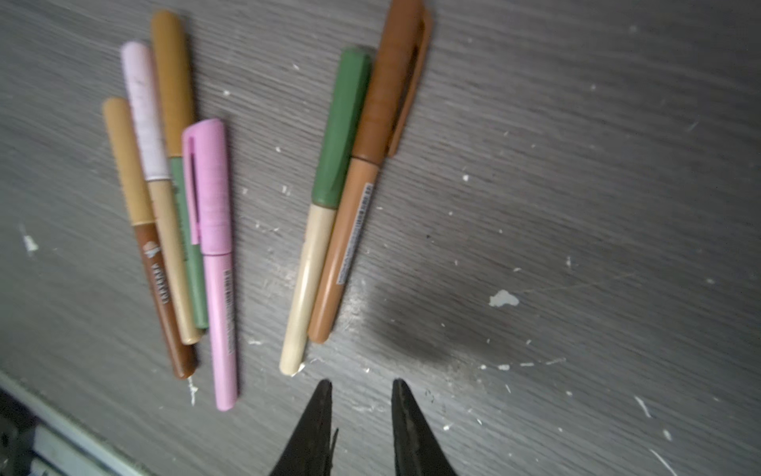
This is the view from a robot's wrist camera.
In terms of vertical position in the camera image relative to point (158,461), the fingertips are further up.
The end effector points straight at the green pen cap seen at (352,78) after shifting 0.7 centimeters to the left and 9.4 centimeters up.
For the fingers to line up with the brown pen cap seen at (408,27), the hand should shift 1.3 centimeters to the right.
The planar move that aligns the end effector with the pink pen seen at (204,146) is 7.2 centimeters to the left and 7.0 centimeters up.
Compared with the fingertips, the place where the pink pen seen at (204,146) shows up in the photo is higher.
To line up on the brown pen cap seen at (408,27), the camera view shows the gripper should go up.
